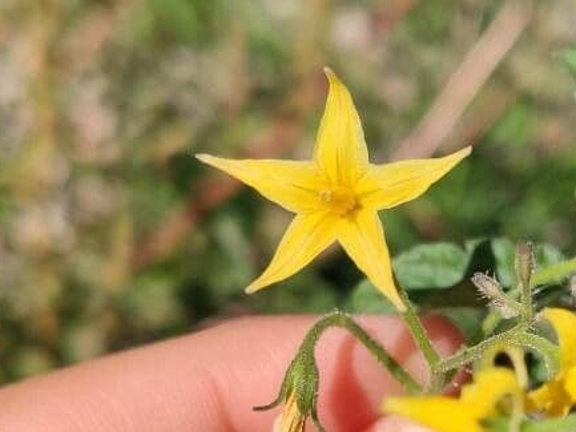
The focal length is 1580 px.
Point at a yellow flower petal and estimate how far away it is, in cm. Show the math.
Pixel: (277, 181)
Opposite edges: (196, 156), (321, 192)
Apparent size = √((321 − 196)² + (192 − 156)²) = 130 px
Real size ≈ 1.5 cm
Depth = focal length × real size ÷ apparent size = 1580 × 1.5 ÷ 130 = 18.2 cm
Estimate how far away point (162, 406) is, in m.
0.235
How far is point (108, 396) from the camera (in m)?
0.232
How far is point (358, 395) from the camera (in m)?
0.224
